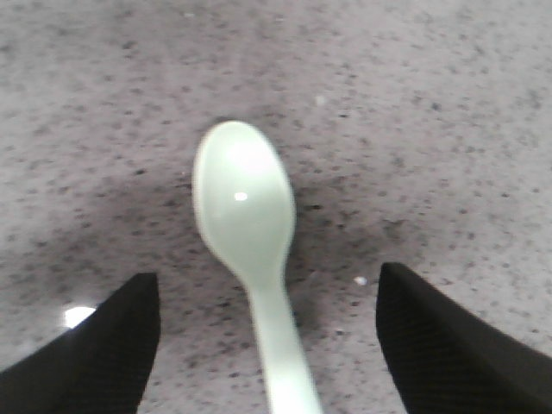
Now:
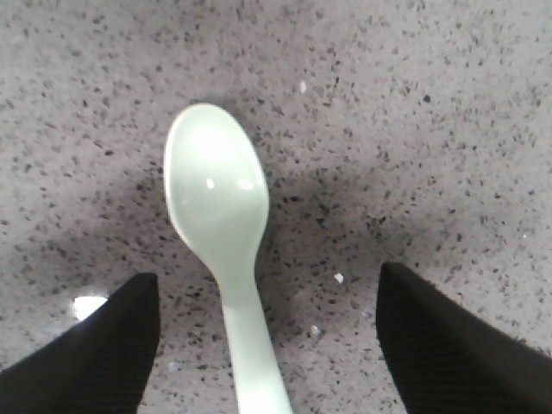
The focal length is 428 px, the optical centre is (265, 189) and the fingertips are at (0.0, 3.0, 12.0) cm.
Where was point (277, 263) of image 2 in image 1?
[301, 270]
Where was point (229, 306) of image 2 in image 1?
[260, 314]
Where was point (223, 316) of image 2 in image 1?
[253, 323]
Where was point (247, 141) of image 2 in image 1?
[275, 155]
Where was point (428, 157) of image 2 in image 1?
[439, 161]
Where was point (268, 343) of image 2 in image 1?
[297, 348]
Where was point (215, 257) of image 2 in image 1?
[245, 268]
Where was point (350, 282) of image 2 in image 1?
[371, 284]
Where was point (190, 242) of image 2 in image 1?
[221, 255]
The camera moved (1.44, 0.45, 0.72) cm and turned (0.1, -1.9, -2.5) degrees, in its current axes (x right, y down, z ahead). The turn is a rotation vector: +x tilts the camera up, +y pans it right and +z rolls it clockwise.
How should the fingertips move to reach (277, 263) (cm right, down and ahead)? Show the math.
Same point in image 1: (301, 270)
Lens distortion: small
Corrected for the turn = (301, 270) rotated by (-0.1, 1.9, 2.5) degrees = (312, 273)
Disparity in x = 312 - 277 = 35 px
Pixels from centre = 312 - 265 = 47 px
Depth = (focal length * move right - pixels from centre * move ahead) / disparity = (428 * 1.44 - 47 * 0.72) / 35 = (616.32 - 33.84) / 35 = 582.48 / 35 = 16.6 cm
Right of the camera = (x - centre x) * depth / focal length = (277 - 265) * 16.6 / 428 = 0.5 cm
Down from the camera = (y - centre y) * depth / focal length = (263 - 189) * 16.6 / 428 = 2.9 cm
From the fingertips = (right, down, depth) - fingertips = (0.5, 2.9, 16.6) - (0.0, 3.0, 12.0) = (0.5, -0.1, 4.6) cm
Would closing now pinch that exact spot? no
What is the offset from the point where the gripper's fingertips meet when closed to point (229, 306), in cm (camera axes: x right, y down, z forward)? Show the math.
Same point in image 1: (260, 314)
Lens distortion: small
Corrected for the turn = (260, 314) rotated by (-0.1, 1.9, 2.5) degrees = (269, 315)
Disparity in x = 269 - 229 = 40 px
Pixels from centre = 269 - 265 = 4 px
Depth = (focal length * move right - pixels from centre * move ahead) / disparity = (428 * 1.44 - 4 * 0.72) / 40 = (616.32 - 2.88) / 40 = 613.44 / 40 = 15.3 cm
Right of the camera = (x - centre x) * depth / focal length = (229 - 265) * 15.3 / 428 = -1.3 cm
Down from the camera = (y - centre y) * depth / focal length = (306 - 189) * 15.3 / 428 = 4.2 cm
From the fingertips = (right, down, depth) - fingertips = (-1.3, 4.2, 15.3) - (0.0, 3.0, 12.0) = (-1.3, 1.2, 3.3) cm
Would closing now pinch that exact spot? no
